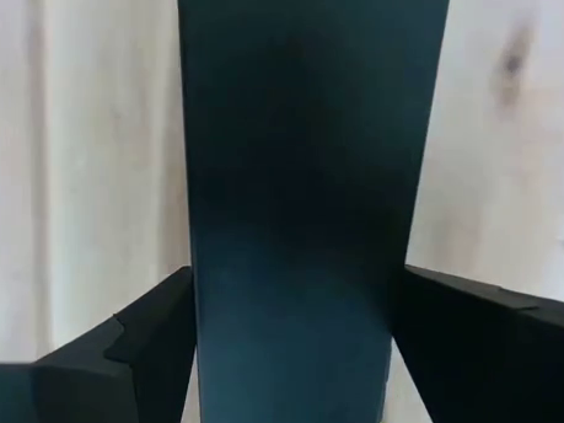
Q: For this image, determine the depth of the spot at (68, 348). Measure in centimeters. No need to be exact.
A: 6 cm
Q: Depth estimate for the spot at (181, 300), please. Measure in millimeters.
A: 82 mm
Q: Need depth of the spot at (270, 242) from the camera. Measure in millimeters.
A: 86 mm
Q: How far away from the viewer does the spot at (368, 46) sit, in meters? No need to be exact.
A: 0.07 m
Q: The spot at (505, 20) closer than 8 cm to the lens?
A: No
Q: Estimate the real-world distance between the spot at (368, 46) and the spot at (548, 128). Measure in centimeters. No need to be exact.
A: 11 cm
